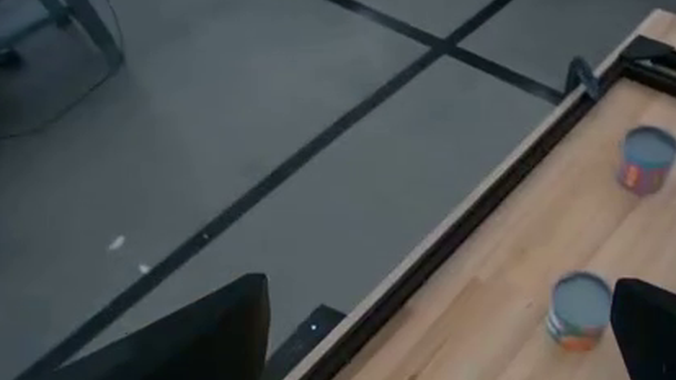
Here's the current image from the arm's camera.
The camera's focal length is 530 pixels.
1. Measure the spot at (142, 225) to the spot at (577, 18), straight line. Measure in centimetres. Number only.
199
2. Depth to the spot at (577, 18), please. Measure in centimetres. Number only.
226
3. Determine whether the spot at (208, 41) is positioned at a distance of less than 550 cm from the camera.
yes
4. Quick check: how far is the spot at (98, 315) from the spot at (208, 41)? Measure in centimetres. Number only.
145
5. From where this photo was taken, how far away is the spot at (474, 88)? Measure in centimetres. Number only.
210
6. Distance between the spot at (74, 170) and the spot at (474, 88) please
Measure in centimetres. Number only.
163
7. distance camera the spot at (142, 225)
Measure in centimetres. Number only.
199
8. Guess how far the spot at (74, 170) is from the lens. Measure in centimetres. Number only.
225
